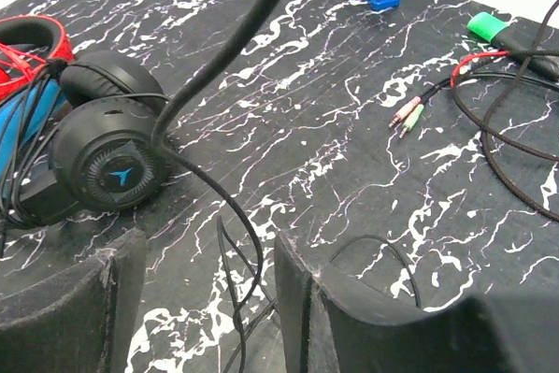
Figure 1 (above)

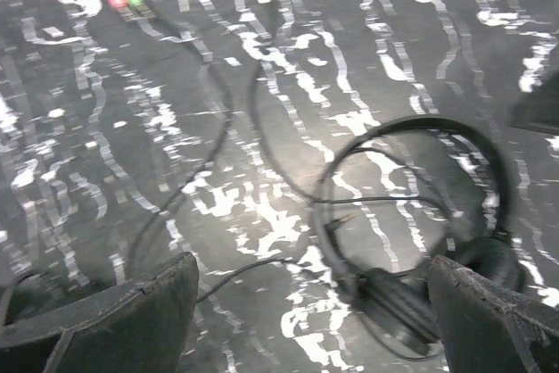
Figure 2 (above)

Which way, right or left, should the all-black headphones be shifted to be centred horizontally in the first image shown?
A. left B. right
B. right
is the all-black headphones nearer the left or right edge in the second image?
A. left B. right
B. right
